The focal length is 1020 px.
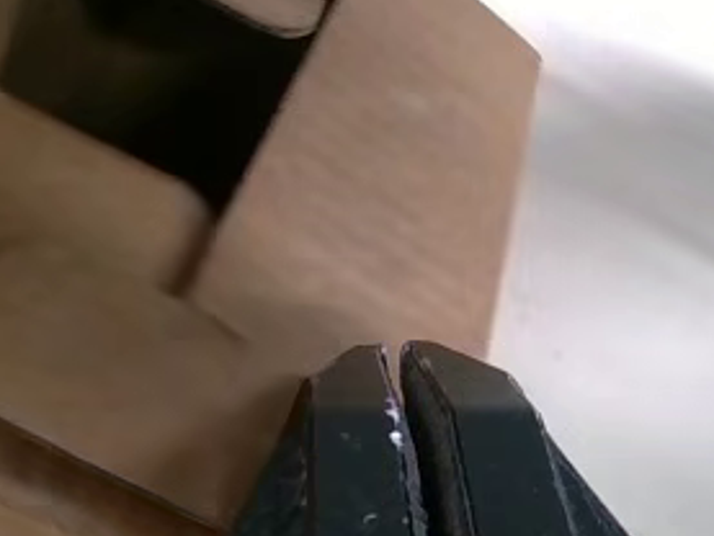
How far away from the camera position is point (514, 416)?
0.247 feet

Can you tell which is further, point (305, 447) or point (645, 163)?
point (645, 163)

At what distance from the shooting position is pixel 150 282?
97mm

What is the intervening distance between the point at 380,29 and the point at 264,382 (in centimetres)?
5.6

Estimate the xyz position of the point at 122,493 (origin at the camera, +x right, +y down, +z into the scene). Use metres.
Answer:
(-0.020, 0.020, 0.087)

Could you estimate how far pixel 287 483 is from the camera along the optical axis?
0.237 feet

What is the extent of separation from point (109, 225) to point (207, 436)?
2.6 centimetres

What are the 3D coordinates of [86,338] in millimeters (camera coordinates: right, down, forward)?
(-25, 6, 91)

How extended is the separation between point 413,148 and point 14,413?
0.06m

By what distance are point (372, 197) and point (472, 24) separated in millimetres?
40

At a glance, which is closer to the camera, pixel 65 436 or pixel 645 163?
pixel 65 436

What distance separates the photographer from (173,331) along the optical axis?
0.09 meters

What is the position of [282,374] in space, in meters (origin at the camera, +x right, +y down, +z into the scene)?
(-0.007, 0.010, 0.096)

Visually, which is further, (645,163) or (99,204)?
(645,163)

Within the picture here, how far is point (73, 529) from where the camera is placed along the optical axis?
87 millimetres

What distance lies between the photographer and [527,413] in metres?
0.08

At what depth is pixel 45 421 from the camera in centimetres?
8.6

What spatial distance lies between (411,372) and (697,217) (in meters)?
0.18

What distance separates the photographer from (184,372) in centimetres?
9.2

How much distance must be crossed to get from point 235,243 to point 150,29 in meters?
0.04

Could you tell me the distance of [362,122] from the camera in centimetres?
12.1
